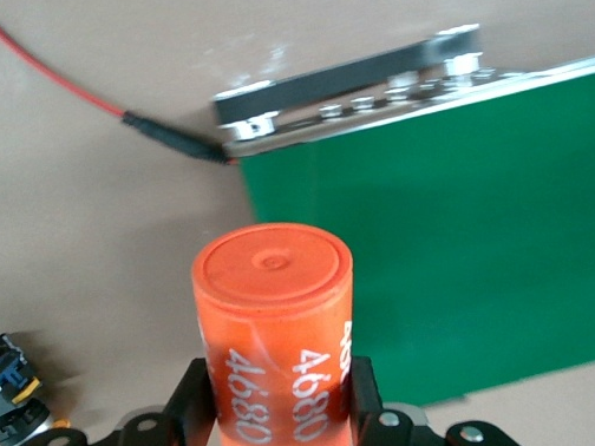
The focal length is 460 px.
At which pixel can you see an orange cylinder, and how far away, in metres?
(278, 323), 0.114 metres

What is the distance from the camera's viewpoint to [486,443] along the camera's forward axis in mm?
103

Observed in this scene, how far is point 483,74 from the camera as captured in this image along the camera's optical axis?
21.3 cm

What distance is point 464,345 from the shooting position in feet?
0.737

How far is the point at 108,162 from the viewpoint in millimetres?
257

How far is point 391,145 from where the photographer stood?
0.190 m

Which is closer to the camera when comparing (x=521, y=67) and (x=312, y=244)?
(x=312, y=244)

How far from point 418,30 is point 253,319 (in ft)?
0.629

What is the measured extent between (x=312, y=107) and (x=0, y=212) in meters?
0.196

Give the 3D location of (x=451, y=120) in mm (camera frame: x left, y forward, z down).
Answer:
(-64, 187, -42)

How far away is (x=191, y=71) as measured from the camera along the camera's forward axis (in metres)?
0.241

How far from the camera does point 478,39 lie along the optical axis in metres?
0.240

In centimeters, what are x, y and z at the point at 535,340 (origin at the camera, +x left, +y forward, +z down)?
(-11.8, 22.4, 5.8)

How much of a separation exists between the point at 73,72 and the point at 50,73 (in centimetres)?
1.2

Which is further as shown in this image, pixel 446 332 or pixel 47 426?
pixel 47 426

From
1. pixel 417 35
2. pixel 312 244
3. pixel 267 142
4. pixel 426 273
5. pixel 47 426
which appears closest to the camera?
pixel 312 244

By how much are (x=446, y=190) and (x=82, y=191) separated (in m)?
0.199

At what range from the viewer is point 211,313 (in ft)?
0.389
